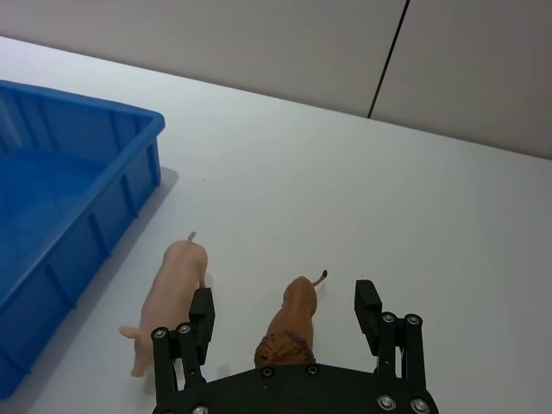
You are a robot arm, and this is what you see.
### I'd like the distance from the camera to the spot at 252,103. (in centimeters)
Approx. 50.3 centimeters

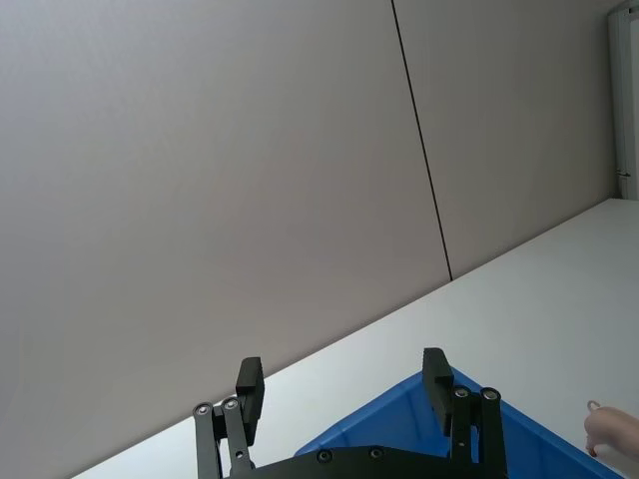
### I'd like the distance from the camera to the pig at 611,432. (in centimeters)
Approx. 31.6 centimeters

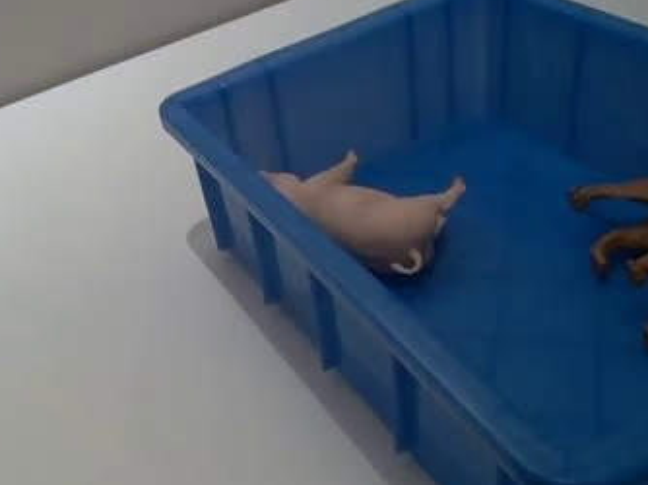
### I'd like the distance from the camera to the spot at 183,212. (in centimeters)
Approx. 38.8 centimeters

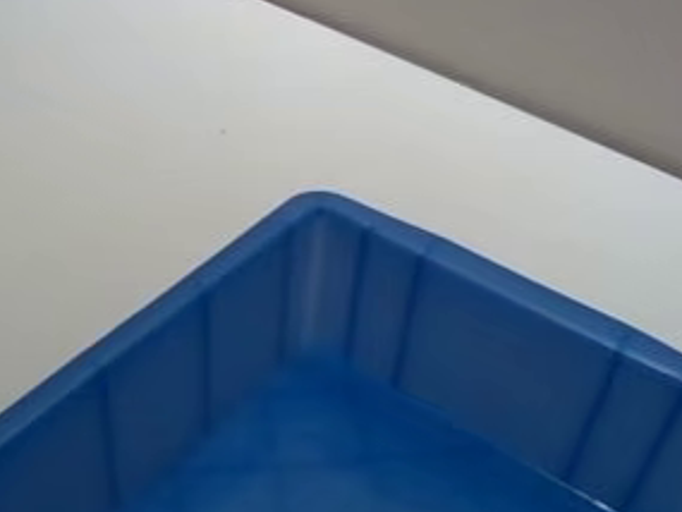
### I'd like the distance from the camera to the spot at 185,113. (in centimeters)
Approx. 53.6 centimeters

